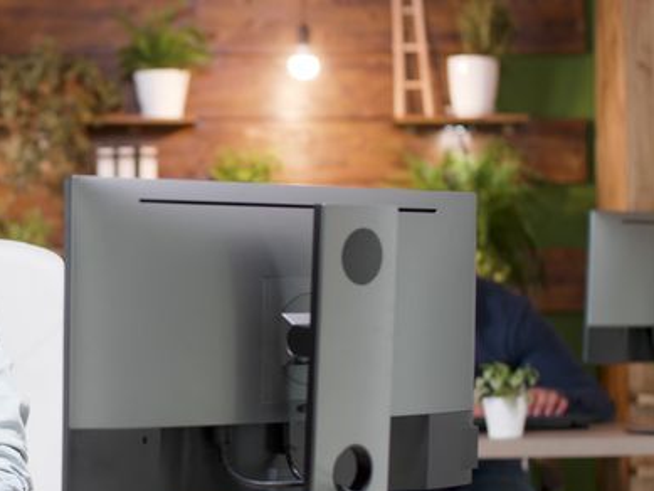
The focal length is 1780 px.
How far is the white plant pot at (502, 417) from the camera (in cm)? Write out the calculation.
Edges: (504, 396), (504, 440)
Physical span ≈ 10.7 cm
Span in the image = 440 - 396 = 44 px
Depth = focal length × physical span / span in the image = 1780 × 10.7 / 44 = 432.9 cm
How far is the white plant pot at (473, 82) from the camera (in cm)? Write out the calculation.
Edges: (472, 54), (472, 118)
Physical span ≈ 23.7 cm
Span in the image = 118 - 54 = 64 px
Depth = focal length × physical span / span in the image = 1780 × 23.7 / 64 = 659.2 cm
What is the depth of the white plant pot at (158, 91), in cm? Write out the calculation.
Edges: (132, 78), (190, 78)
Physical span ≈ 21.7 cm
Span in the image = 190 - 132 = 58 px
Depth = focal length × physical span / span in the image = 1780 × 21.7 / 58 = 666.0 cm
